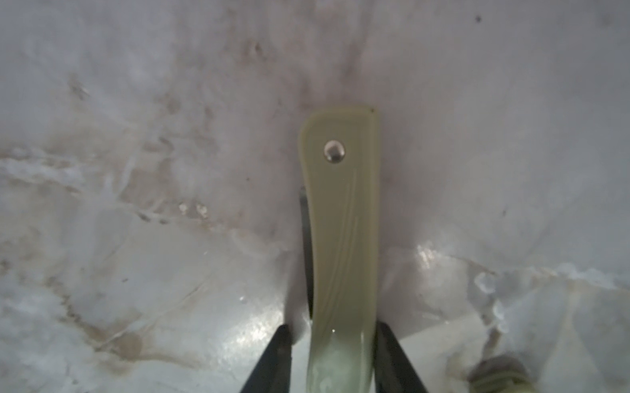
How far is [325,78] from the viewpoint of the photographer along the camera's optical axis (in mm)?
73

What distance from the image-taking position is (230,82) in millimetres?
77

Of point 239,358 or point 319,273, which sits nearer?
point 319,273

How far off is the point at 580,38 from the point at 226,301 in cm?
12.9

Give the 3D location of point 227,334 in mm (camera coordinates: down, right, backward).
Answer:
(47, -32, -104)

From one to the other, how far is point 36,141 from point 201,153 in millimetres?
52

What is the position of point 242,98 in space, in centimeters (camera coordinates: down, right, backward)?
(-2.6, -2.0, -7.8)

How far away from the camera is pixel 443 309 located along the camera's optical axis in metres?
0.091

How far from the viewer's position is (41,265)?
103 millimetres

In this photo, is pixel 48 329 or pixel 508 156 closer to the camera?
pixel 508 156

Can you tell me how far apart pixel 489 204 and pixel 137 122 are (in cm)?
10.8

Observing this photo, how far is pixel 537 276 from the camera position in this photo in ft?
0.276

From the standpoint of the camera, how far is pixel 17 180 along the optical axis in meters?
0.094

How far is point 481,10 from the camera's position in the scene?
0.210 feet

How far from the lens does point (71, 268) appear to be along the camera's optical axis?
102 mm

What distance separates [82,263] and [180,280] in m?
0.035

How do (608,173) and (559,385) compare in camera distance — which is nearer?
(608,173)

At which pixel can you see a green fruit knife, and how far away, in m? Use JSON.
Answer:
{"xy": [343, 217], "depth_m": 0.076}
